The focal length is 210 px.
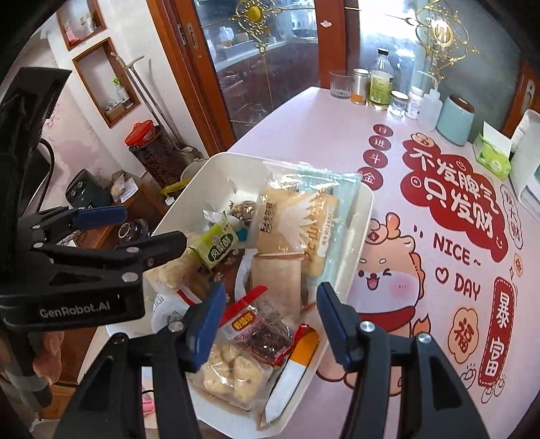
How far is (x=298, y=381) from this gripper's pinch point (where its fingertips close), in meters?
0.129

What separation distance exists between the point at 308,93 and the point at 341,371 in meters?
0.752

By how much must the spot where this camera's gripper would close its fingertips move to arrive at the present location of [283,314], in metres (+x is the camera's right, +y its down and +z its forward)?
(0.014, 0.057, 0.092)

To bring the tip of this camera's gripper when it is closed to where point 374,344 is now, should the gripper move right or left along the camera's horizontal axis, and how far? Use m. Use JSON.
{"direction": "right", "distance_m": 0.041}

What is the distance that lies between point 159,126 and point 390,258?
1361mm

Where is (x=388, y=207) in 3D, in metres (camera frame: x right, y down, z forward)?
(0.204, -0.043, 0.316)

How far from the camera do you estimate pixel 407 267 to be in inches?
10.23

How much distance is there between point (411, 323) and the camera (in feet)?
0.718

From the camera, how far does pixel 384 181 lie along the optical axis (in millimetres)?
346

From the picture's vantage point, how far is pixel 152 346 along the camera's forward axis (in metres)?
0.068

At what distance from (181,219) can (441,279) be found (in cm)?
41.5

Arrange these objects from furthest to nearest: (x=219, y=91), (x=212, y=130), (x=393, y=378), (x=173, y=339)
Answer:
(x=212, y=130) > (x=219, y=91) > (x=393, y=378) > (x=173, y=339)

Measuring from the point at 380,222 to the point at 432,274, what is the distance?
126 millimetres

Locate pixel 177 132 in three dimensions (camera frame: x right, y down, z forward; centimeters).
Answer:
(-67.8, -71.9, 126.0)

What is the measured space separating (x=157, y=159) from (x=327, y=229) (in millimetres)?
1249

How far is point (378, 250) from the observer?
0.282 m

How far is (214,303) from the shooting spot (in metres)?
0.103

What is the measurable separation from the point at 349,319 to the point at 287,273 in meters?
0.137

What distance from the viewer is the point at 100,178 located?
106.1 centimetres

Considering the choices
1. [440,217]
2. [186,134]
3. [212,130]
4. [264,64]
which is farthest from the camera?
[186,134]

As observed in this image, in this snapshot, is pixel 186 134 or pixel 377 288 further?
pixel 186 134

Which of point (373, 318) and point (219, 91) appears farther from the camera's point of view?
point (219, 91)

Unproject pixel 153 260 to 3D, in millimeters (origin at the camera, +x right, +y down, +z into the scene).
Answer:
(-66, 16, 102)

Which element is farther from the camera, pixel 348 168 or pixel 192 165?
pixel 192 165

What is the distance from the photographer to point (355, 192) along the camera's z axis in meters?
0.246

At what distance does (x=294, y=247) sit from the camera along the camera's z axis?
252mm

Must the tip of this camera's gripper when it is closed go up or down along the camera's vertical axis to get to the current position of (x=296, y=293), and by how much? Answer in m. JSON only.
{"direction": "down", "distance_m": 0.032}
